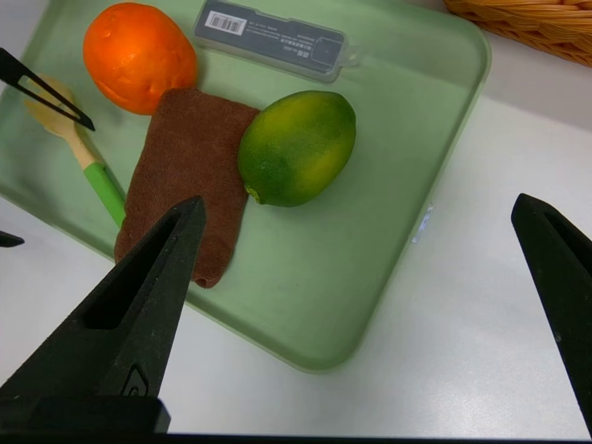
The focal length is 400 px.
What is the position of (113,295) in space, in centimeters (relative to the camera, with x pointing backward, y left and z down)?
(-8.3, 3.7, 1.5)

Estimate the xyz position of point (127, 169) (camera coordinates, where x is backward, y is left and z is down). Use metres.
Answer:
(-0.343, 0.140, -0.044)

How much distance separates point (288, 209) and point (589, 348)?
235 mm

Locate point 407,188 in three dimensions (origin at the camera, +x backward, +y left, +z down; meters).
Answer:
(-0.279, -0.080, -0.024)

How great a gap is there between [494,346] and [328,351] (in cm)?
10.9

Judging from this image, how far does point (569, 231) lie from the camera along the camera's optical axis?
0.302 ft

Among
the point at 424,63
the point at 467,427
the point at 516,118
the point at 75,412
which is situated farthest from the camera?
the point at 424,63

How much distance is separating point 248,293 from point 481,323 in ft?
0.534

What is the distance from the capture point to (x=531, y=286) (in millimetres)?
249

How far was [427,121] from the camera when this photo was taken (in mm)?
282

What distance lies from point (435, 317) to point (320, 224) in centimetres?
10.2

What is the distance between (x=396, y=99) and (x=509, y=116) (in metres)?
0.080

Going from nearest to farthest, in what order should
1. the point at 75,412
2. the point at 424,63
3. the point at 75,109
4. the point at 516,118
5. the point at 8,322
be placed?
the point at 75,412 → the point at 516,118 → the point at 424,63 → the point at 75,109 → the point at 8,322

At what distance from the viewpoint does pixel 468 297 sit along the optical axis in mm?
258

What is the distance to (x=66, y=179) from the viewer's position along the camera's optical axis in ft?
1.176

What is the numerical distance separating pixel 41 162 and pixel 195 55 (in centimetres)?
17.5

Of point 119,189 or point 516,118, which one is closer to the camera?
point 516,118

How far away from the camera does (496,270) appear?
25.6cm

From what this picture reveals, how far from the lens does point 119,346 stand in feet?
0.229

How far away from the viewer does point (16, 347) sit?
0.347 meters

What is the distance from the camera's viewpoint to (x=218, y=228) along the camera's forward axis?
10.91 inches

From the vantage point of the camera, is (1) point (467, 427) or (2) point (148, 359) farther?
(1) point (467, 427)

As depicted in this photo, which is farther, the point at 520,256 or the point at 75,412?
the point at 520,256
